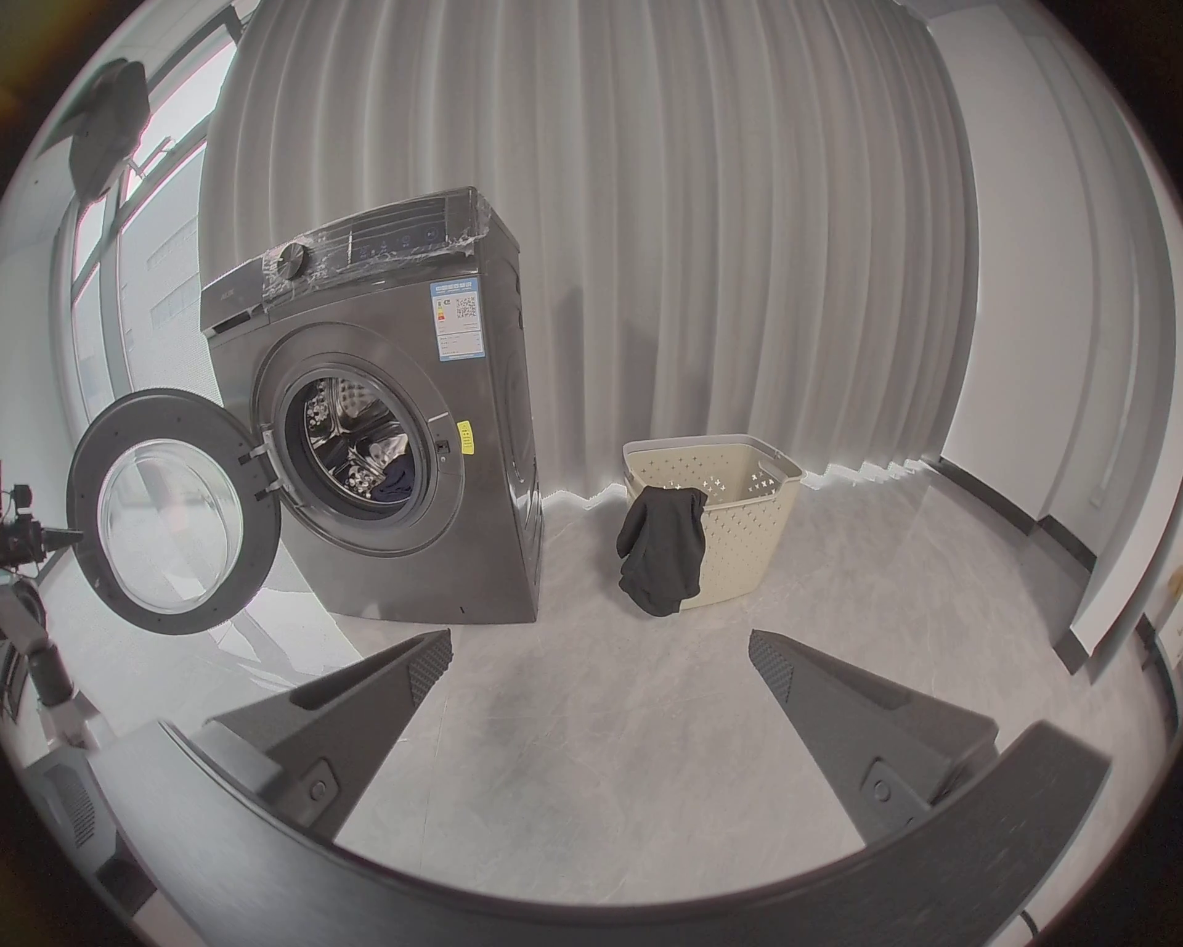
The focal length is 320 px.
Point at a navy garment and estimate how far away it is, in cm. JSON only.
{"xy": [659, 544], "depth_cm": 56.2}
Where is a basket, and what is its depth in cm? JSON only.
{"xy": [749, 481], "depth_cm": 81.9}
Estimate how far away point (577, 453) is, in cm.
111.9
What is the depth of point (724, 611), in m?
0.726
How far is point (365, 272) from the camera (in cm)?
34.0
